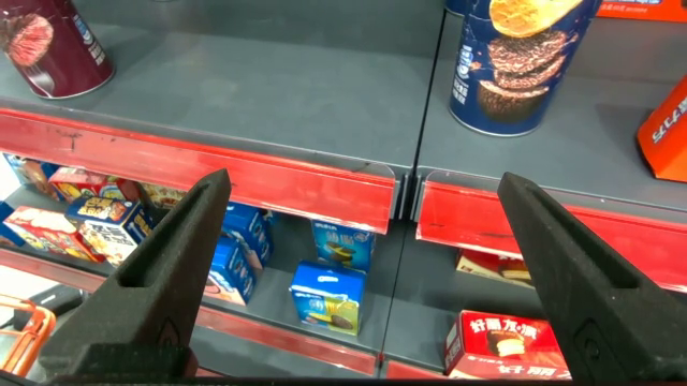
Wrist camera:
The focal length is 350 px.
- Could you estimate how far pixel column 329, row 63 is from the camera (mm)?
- 307 millimeters
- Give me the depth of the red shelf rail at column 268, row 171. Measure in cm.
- 24.6 centimeters
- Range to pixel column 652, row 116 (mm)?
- 210 millimeters
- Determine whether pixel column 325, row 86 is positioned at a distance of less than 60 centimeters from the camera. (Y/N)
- Y
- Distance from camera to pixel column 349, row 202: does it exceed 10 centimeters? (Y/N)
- Y
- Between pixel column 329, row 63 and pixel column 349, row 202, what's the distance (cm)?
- 13.9 centimeters
